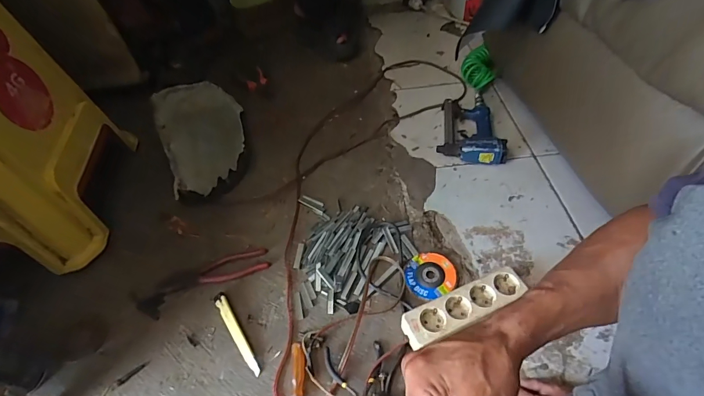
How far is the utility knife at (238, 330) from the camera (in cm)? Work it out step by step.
Edge pixels: (217, 294), (257, 377)
True size across the line of sight ≈ 14.8 cm
Apparent size = √((257 − 217)² + (377 − 294)²) = 92 px
Focal length ≈ 380 px
Distance from the camera = focal length × true size ÷ apparent size = 380 × 14.8 ÷ 92 = 61.1 cm
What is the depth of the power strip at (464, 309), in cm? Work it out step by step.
Edge pixels: (404, 334), (521, 280)
True size across the line of sight ≈ 20.4 cm
Apparent size = √((521 − 404)² + (334 − 280)²) = 129 px
Distance from the camera = focal length × true size ÷ apparent size = 380 × 20.4 ÷ 129 = 60.1 cm
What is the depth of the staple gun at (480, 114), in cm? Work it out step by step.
Edge pixels: (476, 91), (476, 164)
True size across the line of sight ≈ 16.6 cm
Apparent size = 164 − 91 = 73 px
Distance from the camera = focal length × true size ÷ apparent size = 380 × 16.6 ÷ 73 = 86.4 cm
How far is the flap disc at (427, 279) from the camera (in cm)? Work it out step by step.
Edge pixels: (404, 276), (457, 276)
True size across the line of sight ≈ 9.2 cm
Apparent size = 457 − 404 = 53 px
Distance from the camera = focal length × true size ÷ apparent size = 380 × 9.2 ÷ 53 = 66.0 cm
